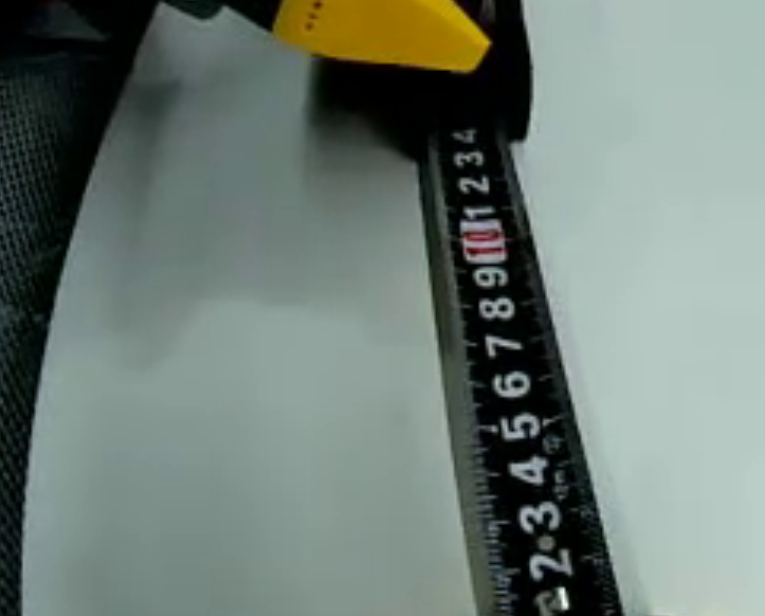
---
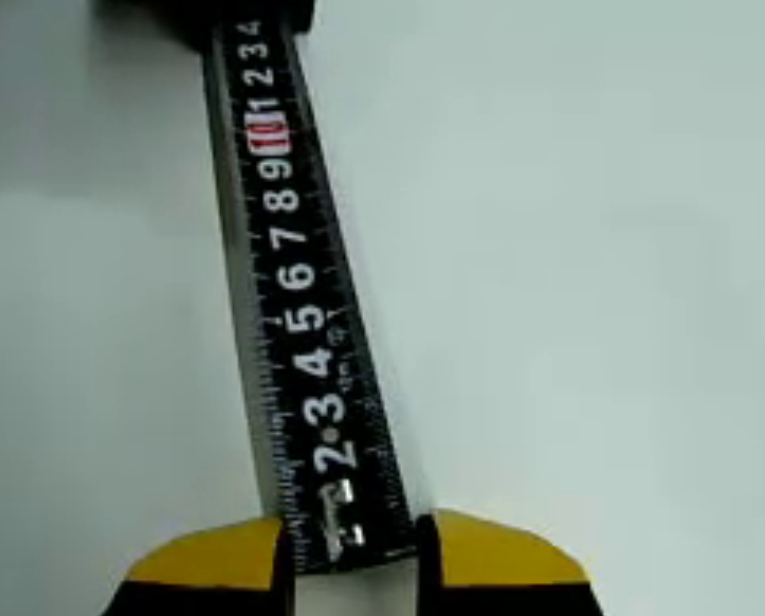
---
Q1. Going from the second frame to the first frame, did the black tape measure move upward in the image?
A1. No

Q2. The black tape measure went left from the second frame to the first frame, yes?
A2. No

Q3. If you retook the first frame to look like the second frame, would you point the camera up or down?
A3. Down

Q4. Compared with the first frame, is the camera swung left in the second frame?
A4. No

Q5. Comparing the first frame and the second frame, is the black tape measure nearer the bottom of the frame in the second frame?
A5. No

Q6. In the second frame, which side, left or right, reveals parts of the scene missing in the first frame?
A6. Right

